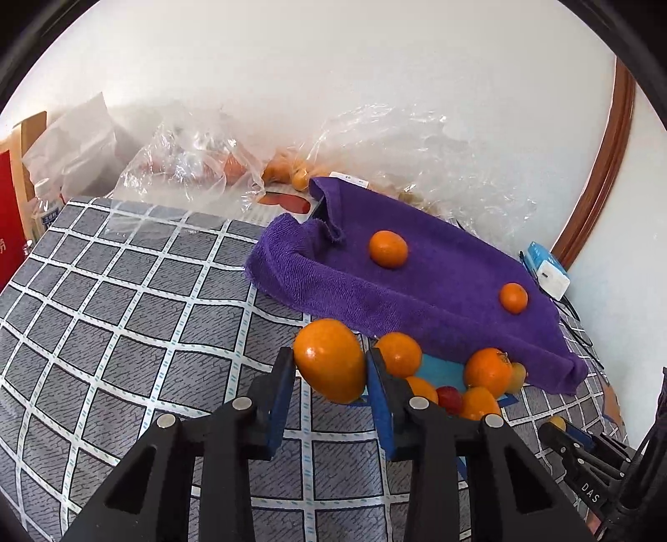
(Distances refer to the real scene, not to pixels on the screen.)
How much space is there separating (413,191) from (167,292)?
371 millimetres

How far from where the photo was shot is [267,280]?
177 millimetres

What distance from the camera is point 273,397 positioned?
0.254 ft

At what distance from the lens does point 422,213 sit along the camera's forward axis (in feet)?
1.06

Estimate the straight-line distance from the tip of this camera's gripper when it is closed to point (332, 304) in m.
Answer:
0.05

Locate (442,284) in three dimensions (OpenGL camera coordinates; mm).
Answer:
(123, 5, -260)

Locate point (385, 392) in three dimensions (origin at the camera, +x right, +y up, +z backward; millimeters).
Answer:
(19, -35, -81)

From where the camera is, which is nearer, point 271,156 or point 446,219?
point 271,156

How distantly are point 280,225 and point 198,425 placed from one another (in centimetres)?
13.8

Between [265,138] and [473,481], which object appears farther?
[265,138]

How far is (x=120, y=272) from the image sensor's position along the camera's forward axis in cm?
15.1

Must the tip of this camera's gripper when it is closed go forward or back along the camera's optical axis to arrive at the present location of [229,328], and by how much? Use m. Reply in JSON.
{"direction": "forward", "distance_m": 0.019}

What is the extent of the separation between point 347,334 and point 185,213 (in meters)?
0.20

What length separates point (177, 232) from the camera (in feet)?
0.64

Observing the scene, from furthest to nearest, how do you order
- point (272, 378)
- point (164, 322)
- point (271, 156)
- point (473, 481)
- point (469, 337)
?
point (271, 156) > point (469, 337) > point (164, 322) > point (272, 378) > point (473, 481)

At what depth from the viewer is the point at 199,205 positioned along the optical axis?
0.22 metres

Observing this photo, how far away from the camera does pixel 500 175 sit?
1.336 feet

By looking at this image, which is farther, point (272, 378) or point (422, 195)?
point (422, 195)

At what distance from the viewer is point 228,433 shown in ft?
0.20

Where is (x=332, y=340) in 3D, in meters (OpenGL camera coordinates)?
(0.001, -0.021, -0.107)

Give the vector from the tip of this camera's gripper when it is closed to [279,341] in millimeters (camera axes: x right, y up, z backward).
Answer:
(-32, 1, -29)

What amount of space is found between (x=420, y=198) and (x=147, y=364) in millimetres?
398

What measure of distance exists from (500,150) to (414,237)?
0.32m

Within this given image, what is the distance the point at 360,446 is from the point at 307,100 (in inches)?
18.11

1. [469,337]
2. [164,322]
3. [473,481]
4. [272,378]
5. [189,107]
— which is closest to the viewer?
[473,481]

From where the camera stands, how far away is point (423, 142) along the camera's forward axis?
13.97 inches

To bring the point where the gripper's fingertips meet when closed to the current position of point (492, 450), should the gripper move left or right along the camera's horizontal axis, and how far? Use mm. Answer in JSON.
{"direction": "right", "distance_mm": 45}
